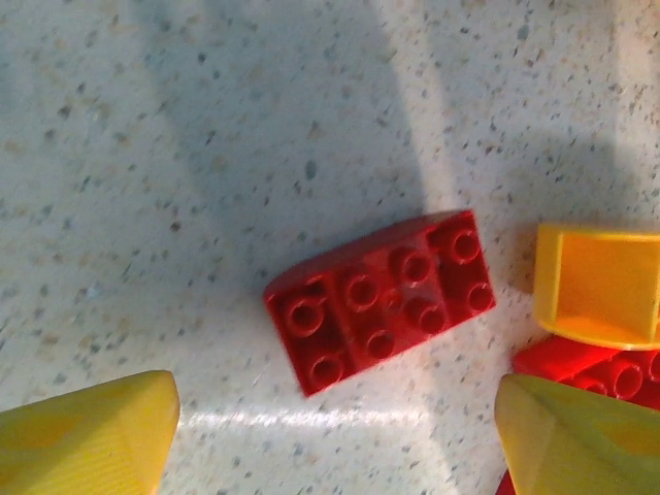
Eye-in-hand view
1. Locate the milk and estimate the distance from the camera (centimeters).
No milk visible
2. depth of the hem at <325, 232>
Not found
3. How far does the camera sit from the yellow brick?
About 12.1 cm
